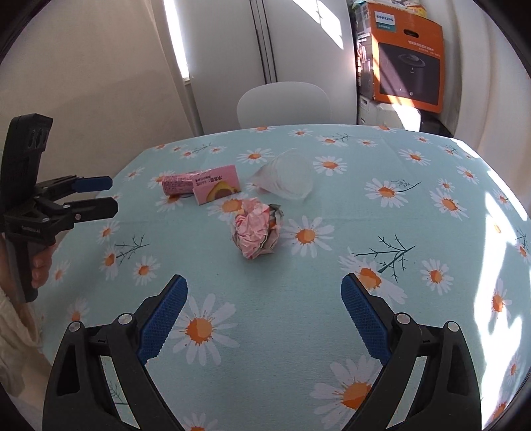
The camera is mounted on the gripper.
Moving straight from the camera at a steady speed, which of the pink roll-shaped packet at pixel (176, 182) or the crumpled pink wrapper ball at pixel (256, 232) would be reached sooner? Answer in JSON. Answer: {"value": "the crumpled pink wrapper ball"}
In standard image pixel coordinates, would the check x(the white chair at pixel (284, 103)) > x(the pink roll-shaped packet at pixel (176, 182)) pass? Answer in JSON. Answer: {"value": "yes"}
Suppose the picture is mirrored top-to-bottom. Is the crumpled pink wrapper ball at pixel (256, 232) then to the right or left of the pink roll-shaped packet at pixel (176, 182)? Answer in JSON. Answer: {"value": "right"}
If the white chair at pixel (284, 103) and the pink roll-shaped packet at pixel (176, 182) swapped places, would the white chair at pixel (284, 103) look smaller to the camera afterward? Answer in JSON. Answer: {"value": "no"}
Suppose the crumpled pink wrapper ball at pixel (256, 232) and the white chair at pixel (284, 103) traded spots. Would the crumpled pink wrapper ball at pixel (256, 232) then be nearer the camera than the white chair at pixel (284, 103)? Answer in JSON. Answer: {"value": "no"}
